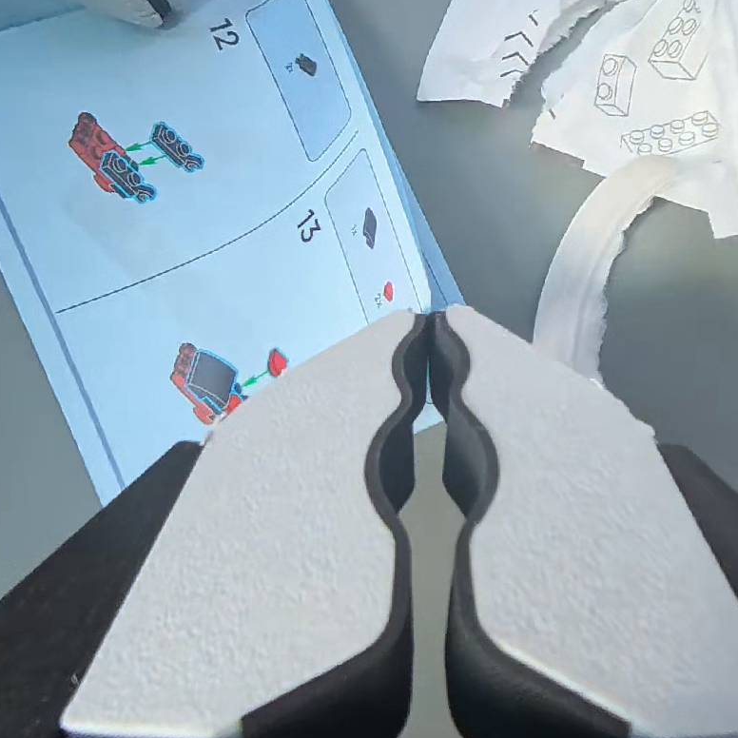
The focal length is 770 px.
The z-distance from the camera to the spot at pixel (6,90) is 19.7 cm.
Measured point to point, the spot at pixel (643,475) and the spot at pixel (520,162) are 15.0 cm apart.
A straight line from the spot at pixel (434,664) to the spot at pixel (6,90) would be 17.8 cm long.
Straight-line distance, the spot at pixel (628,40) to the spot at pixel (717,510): 16.3 cm.
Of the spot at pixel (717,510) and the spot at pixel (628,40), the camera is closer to the spot at pixel (717,510).
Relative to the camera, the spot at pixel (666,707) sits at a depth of 6.3 cm.
